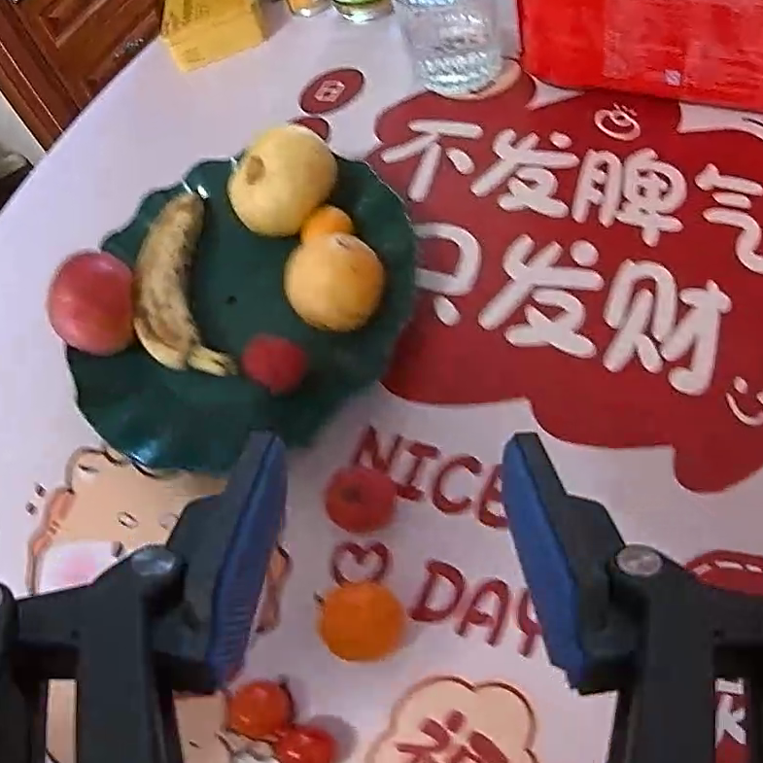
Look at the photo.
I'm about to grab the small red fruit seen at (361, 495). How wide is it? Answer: From the image, the width of the small red fruit seen at (361, 495) is estimated at 34 mm.
